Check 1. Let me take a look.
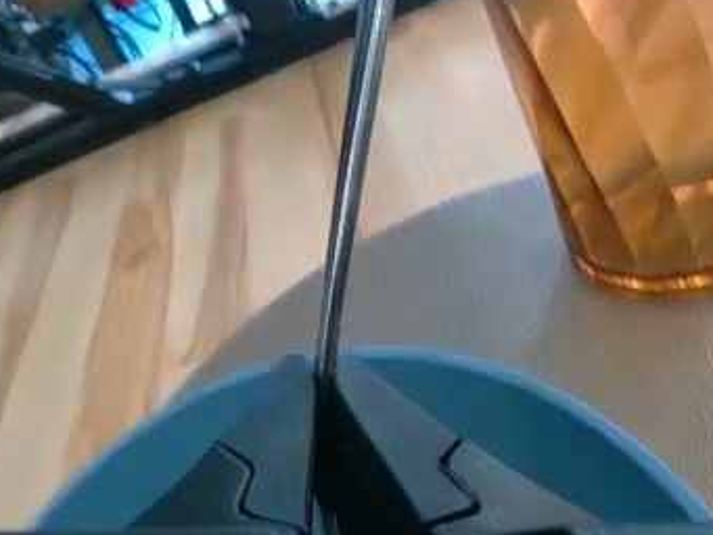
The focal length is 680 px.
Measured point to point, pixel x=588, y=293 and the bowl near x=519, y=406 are 12cm apart.
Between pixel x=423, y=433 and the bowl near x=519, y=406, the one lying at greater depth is the bowl near x=519, y=406.
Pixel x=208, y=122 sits 49cm from the camera.
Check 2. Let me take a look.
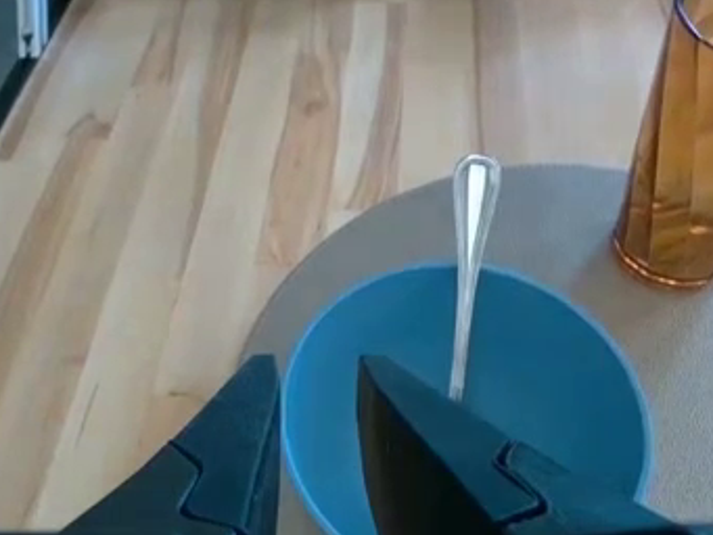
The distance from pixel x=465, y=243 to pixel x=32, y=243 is 30cm.
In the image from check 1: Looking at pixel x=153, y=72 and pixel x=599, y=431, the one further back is pixel x=153, y=72.
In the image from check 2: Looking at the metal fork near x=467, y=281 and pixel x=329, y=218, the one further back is pixel x=329, y=218.
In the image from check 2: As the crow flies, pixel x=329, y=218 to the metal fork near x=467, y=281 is 15cm.
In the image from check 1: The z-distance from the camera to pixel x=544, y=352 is 24cm.
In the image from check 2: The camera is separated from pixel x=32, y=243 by 45cm.
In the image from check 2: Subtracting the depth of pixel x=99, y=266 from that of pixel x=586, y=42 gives 12cm.
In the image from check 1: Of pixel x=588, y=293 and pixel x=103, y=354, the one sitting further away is pixel x=103, y=354.
